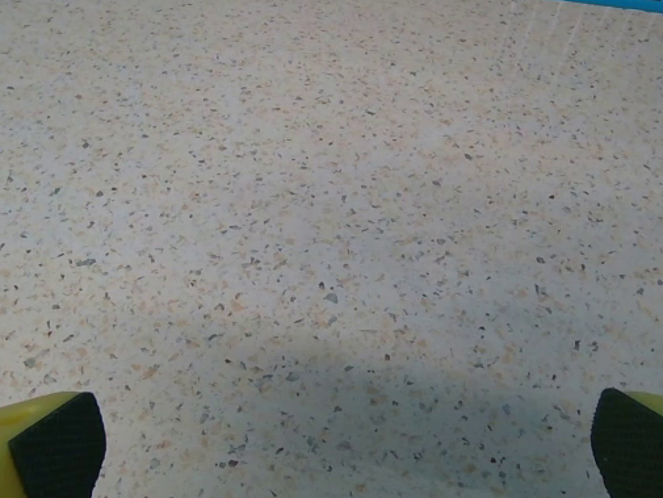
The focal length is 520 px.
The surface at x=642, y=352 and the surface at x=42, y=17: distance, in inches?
15.0 inches
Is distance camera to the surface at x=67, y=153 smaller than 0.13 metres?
no
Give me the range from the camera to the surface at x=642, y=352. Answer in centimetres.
19.1 centimetres
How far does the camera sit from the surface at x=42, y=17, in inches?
12.8 inches
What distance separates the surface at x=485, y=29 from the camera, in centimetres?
32.9 centimetres
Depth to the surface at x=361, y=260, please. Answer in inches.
8.4 inches
